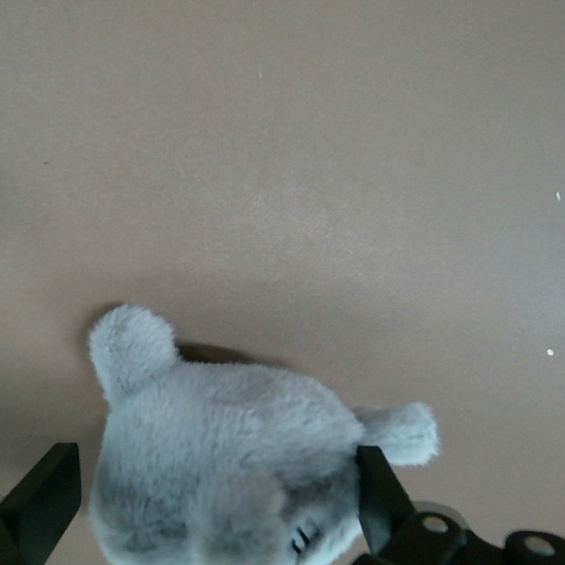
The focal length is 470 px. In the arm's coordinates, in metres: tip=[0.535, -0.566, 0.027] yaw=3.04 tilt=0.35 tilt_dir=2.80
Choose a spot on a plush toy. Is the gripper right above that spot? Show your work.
Plush toy: at (227, 476)
Going straight down, the gripper lands at: (217, 471)
Offset right in the image ≈ -0.004 m
Offset up in the image ≈ 0.014 m
Image right, in the arm's axes = (cos(yaw), sin(yaw)) = (cos(3.04), sin(3.04)) = (-0.995, 0.101)
Image up, in the arm's axes = (-sin(yaw), cos(yaw)) = (-0.101, -0.995)
Move = offset right * image right + offset up * image up = -0.004 * (-0.995, 0.101) + 0.014 * (-0.101, -0.995) = (0.003, -0.014) m
Target = tip + move = (0.535, -0.566) + (0.003, -0.014) = (0.538, -0.580) m
Length of the move = sqrt(0.003^2 + (-0.014)^2) = 0.014 m
Lined up (within 0.02 m)? 0.014 < 0.02, so yes
